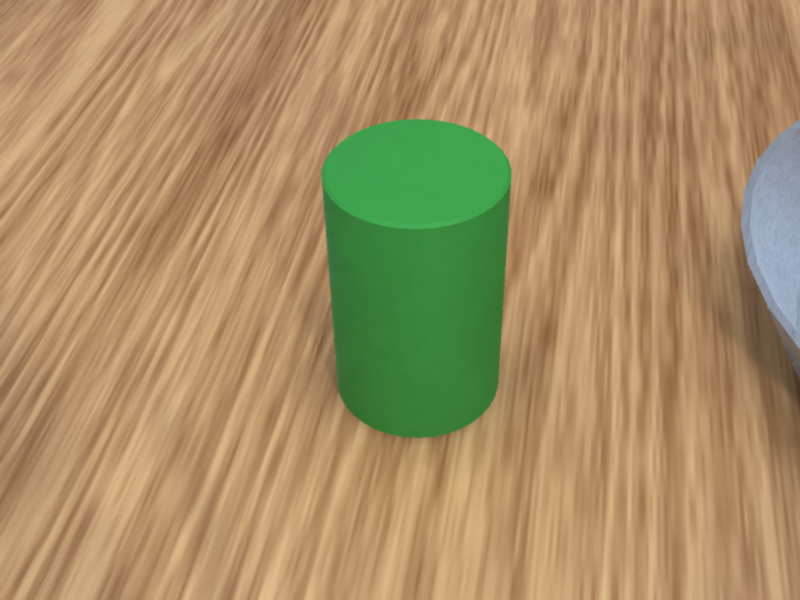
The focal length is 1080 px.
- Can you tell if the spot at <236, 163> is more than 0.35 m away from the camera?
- yes
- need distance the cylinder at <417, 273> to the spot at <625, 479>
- approx. 0.098 m
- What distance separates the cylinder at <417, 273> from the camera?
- approx. 0.305 m
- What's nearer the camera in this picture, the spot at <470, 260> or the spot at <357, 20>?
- the spot at <470, 260>
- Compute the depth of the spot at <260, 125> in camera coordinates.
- approx. 0.497 m
